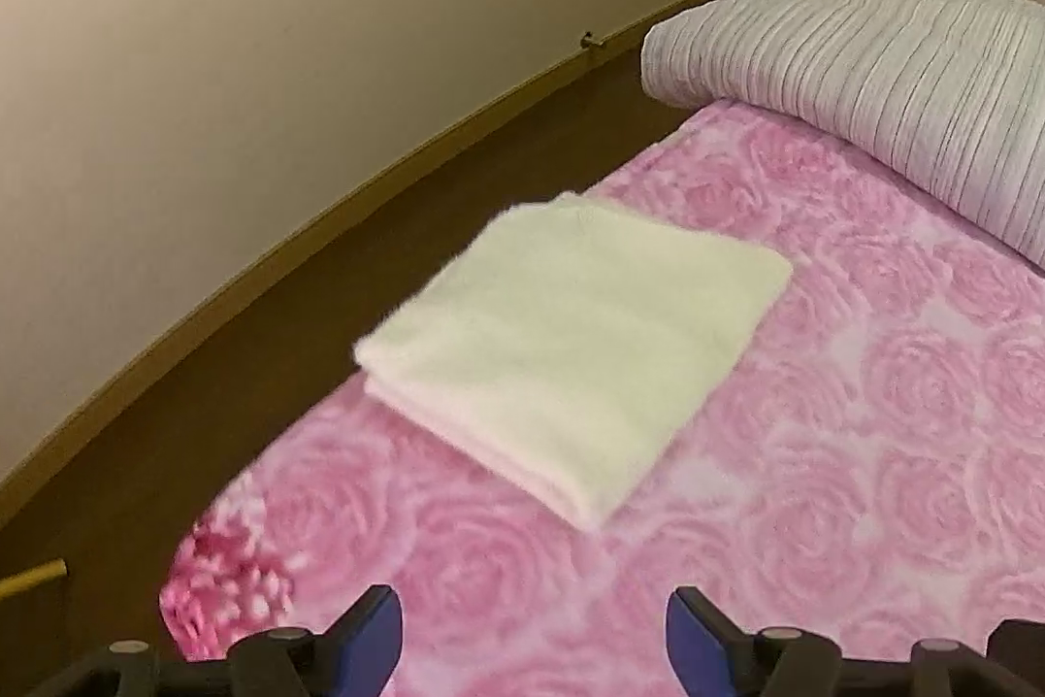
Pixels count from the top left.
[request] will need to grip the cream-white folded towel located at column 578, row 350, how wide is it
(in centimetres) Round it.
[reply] 23 cm
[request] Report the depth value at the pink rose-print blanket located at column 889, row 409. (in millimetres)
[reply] 558 mm
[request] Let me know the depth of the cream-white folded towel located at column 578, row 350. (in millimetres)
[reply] 532 mm
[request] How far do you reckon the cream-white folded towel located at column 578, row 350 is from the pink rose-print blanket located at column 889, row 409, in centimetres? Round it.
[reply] 27 cm
